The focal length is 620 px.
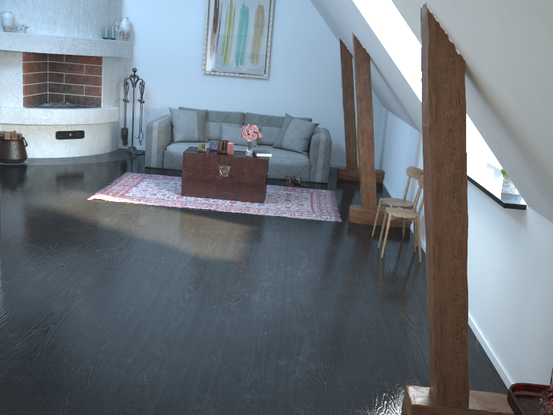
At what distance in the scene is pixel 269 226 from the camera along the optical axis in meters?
5.93

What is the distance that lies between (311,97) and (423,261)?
14.4 feet

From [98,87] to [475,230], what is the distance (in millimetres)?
6189

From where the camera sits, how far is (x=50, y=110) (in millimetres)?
8040

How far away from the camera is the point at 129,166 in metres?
8.15

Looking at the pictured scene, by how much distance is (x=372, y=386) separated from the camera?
323 centimetres

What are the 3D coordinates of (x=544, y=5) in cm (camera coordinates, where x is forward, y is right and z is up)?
(139, 60, 45)

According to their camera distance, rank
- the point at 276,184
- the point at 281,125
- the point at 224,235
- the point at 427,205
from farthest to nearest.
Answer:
1. the point at 281,125
2. the point at 276,184
3. the point at 224,235
4. the point at 427,205

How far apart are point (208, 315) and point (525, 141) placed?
223 centimetres

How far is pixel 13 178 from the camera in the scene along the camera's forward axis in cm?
696

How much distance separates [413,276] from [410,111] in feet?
5.62

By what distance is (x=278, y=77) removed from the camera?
907cm

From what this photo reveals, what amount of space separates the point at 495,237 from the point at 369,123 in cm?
256

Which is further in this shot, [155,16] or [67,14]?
[155,16]

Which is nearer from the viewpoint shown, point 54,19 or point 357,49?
point 357,49

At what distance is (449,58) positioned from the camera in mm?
2456

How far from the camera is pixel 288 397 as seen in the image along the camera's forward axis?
10.0 feet

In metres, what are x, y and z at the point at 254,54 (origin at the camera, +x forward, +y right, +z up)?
(8.97, -0.32, 2.22)

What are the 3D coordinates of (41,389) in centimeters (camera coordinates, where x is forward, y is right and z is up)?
(293, -111, -86)

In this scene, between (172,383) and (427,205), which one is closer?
(427,205)

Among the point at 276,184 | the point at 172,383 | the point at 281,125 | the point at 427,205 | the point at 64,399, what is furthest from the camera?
the point at 281,125

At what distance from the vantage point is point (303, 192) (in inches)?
295

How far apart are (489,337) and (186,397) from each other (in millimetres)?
1847
